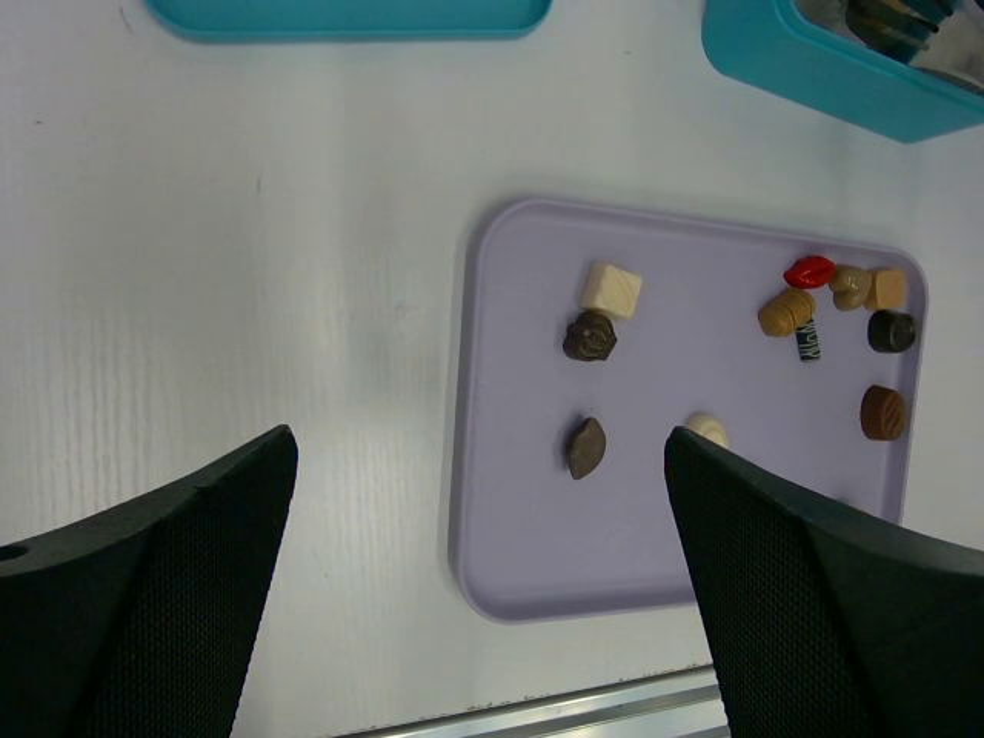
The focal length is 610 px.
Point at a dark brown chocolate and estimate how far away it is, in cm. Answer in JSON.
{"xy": [589, 342], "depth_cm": 30.7}
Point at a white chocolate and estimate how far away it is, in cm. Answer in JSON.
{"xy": [612, 288], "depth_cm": 31.1}
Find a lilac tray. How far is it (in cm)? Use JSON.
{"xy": [548, 545], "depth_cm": 32.9}
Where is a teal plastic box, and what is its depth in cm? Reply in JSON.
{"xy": [760, 42], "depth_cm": 30.5}
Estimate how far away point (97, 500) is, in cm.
25.9
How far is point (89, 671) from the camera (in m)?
0.072
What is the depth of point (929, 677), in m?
0.063
